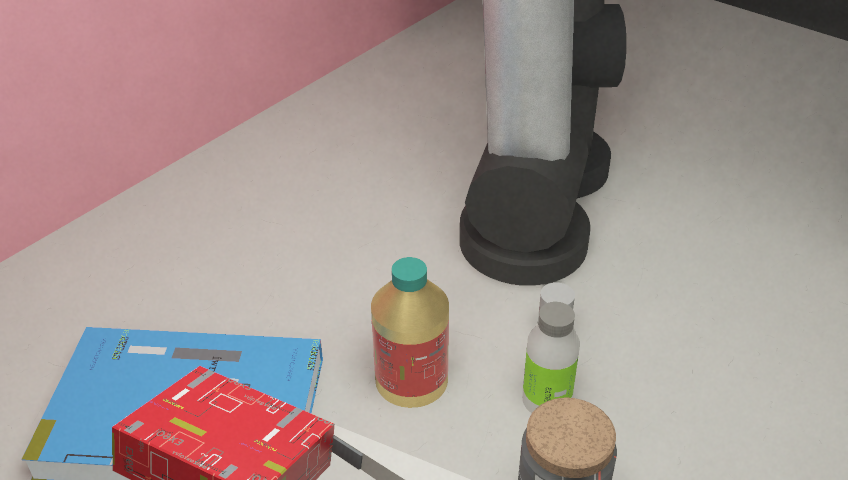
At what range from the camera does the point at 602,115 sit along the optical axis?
4.024 feet

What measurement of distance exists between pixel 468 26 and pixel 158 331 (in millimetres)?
738

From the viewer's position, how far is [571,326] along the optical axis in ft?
2.587

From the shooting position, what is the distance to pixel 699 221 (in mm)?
1059

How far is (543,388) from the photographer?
0.822 metres

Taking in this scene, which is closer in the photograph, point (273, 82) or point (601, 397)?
point (601, 397)

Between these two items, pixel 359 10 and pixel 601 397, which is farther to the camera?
pixel 359 10

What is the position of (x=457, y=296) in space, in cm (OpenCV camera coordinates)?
(3.5, 5.8, 96.8)

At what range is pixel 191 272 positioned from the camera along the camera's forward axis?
99.9 cm

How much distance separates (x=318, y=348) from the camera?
0.874 metres

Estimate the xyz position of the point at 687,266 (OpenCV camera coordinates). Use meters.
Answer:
(0.281, 0.028, 1.001)

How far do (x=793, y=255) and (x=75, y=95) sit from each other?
0.789 metres

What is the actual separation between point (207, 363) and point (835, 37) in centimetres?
104.4

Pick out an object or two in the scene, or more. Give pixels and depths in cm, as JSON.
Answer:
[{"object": "jar", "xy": [568, 442], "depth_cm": 68.6}]

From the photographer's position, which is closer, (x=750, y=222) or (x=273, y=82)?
(x=750, y=222)

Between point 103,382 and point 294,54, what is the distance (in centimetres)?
55.9

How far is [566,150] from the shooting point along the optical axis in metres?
0.928

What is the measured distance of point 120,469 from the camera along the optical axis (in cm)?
46.7
